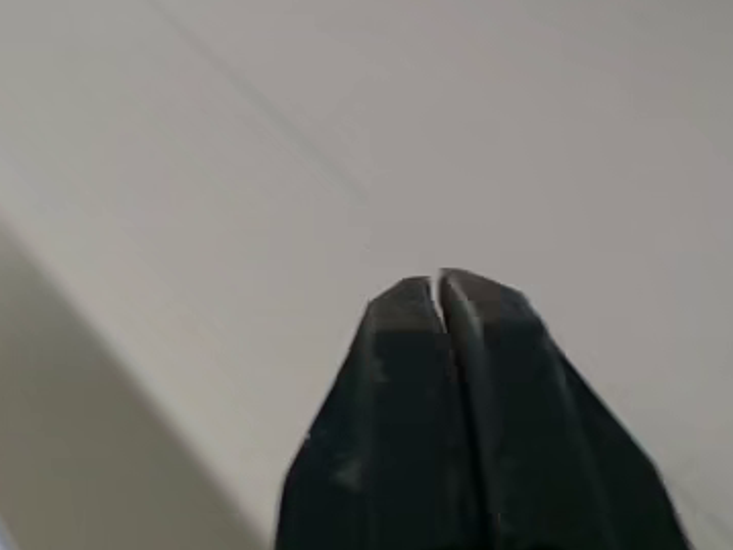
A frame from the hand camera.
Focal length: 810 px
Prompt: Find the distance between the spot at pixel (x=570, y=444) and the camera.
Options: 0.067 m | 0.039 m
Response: 0.067 m

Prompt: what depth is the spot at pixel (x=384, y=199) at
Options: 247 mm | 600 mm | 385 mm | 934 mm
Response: 247 mm

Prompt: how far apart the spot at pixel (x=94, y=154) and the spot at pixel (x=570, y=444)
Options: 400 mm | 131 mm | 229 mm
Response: 229 mm

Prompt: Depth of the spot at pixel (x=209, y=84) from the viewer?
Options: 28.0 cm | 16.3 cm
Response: 28.0 cm

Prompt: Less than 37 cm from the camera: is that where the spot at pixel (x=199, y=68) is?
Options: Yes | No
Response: Yes

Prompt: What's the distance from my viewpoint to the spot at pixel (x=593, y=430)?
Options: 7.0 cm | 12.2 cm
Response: 7.0 cm

